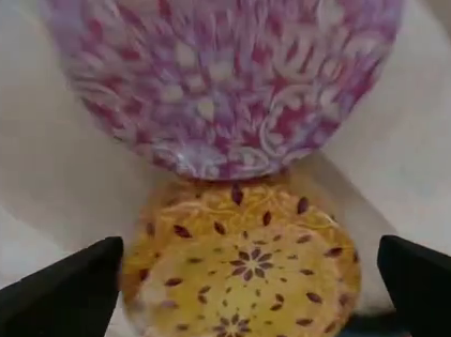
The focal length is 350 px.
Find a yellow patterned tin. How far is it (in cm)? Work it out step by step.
Position in the image: (241, 279)
Edges: (120, 280), (360, 268)
Apparent size = sqrt((360 - 120)^2 + (280 - 268)^2) = 240 px
Real size: about 5.8 cm
Distance = focal length * real size / apparent size = 350 * 5.8 / 240 = 8.5 cm
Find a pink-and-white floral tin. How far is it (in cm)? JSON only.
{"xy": [225, 79], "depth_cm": 6.0}
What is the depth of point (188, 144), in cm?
6.6
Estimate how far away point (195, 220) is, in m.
0.077
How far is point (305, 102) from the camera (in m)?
0.062
